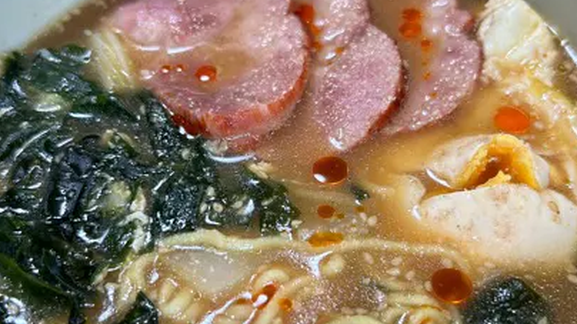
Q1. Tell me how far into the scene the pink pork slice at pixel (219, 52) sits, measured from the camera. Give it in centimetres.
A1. about 30.7 cm

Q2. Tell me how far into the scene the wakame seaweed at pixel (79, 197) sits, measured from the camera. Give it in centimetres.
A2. about 27.2 cm

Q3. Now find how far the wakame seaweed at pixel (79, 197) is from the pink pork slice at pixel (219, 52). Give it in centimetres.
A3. about 5.8 cm

